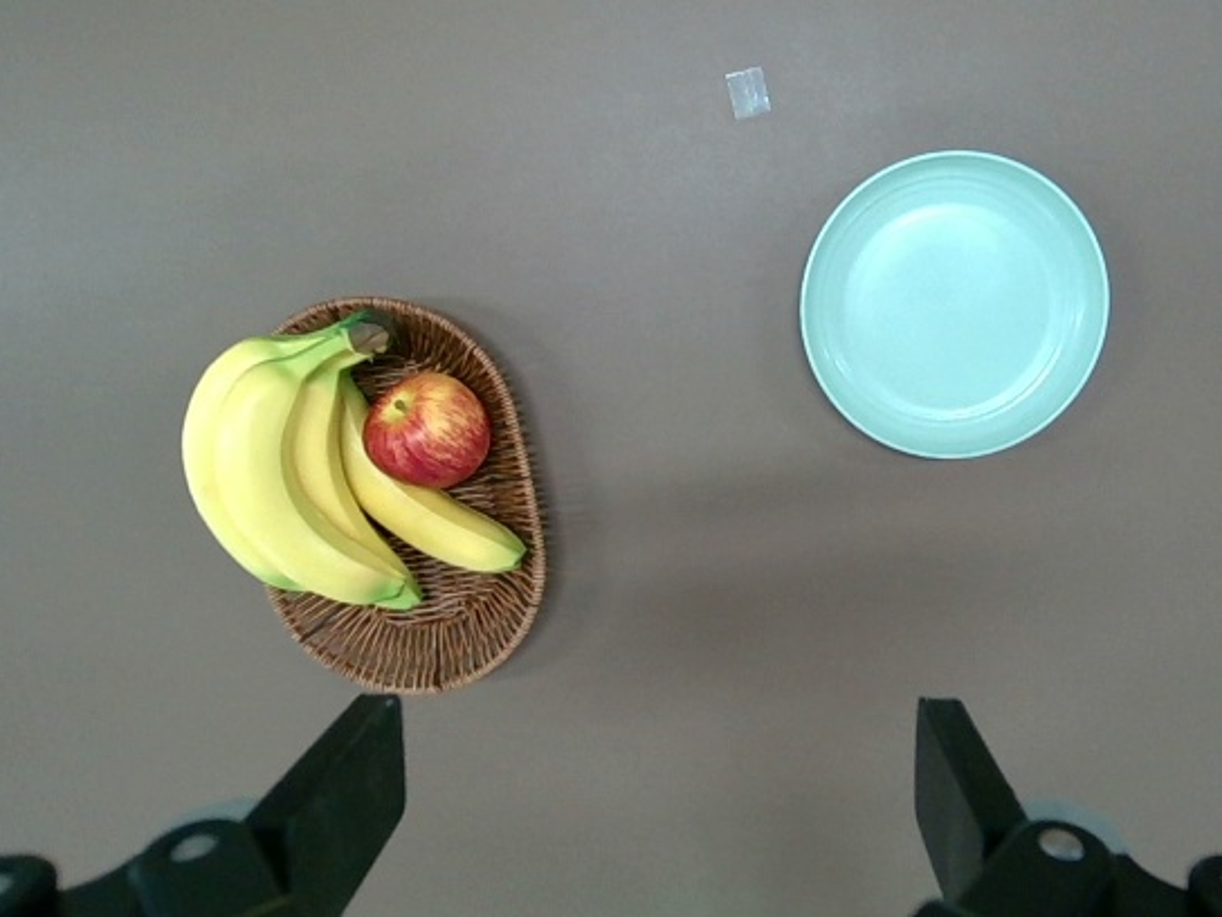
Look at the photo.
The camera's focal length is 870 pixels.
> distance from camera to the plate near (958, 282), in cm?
About 57.3 cm.
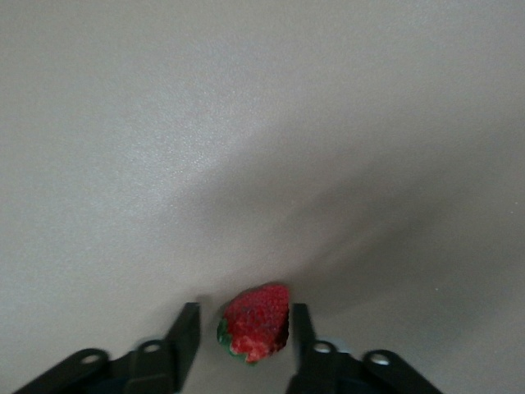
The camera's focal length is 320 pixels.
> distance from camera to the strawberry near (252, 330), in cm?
About 13.7 cm.
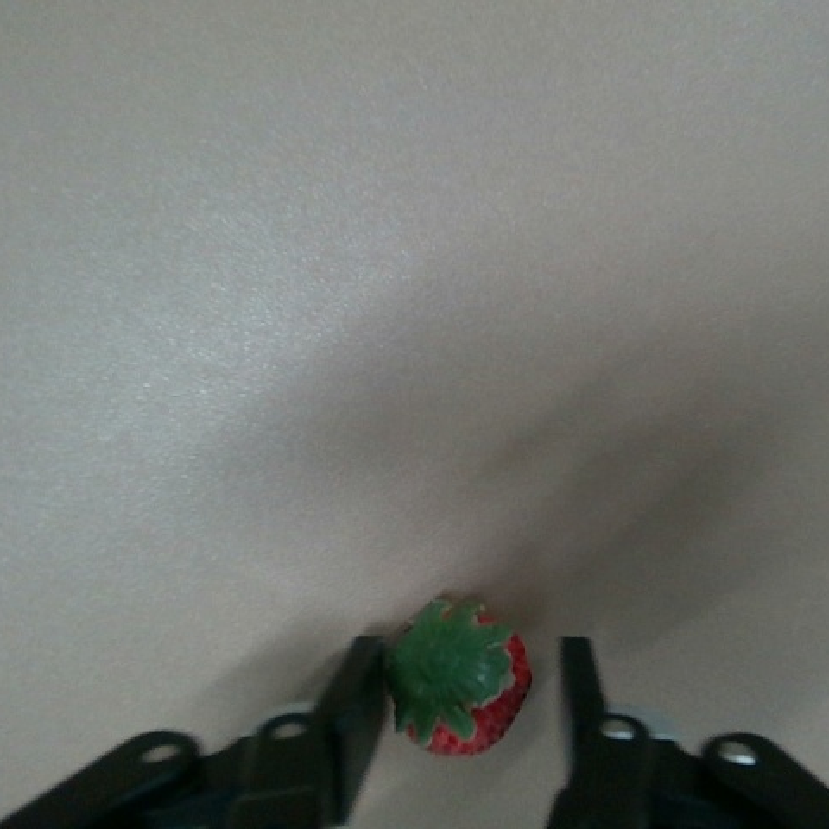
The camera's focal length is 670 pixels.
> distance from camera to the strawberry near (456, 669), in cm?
About 14.1 cm.
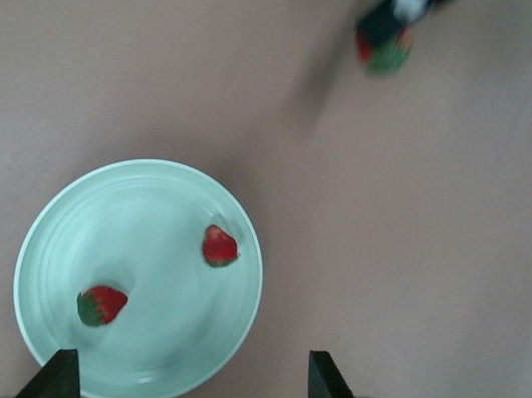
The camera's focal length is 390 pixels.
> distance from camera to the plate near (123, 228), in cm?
About 32.2 cm.
